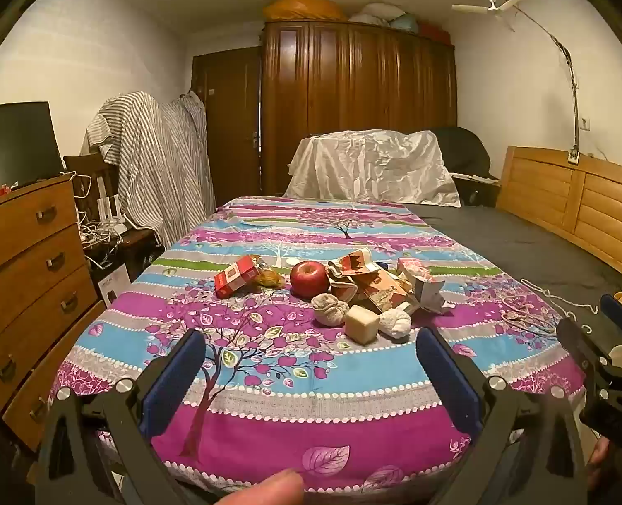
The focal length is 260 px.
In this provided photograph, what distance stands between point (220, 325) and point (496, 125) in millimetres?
2409

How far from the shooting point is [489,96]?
1.523 meters

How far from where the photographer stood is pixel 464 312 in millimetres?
425

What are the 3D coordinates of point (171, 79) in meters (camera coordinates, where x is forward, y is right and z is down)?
(2.103, -1.615, -2.031)

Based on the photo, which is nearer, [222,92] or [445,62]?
[445,62]

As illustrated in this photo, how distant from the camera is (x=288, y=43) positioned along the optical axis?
1.828m

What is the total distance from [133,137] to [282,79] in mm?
1440

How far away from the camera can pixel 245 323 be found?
0.380 m

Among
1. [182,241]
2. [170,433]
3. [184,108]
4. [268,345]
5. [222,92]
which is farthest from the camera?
[222,92]

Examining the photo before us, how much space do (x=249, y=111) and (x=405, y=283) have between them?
9.358ft

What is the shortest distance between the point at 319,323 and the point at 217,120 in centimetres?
296.3

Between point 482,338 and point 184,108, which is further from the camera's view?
point 184,108

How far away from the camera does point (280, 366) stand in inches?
11.55

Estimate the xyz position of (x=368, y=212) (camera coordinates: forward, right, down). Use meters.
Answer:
(1.206, 0.277, -0.194)

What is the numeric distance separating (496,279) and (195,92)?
340.2cm

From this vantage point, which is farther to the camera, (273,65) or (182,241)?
(273,65)

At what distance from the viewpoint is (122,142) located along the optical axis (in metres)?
1.199

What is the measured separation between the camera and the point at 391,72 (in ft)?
6.384

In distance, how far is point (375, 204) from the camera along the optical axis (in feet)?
4.587

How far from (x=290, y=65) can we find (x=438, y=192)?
1759 millimetres

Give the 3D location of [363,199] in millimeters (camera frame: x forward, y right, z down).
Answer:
(1734, 365, -376)

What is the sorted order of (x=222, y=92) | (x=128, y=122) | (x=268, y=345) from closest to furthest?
(x=268, y=345), (x=128, y=122), (x=222, y=92)

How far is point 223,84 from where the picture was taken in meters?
2.435
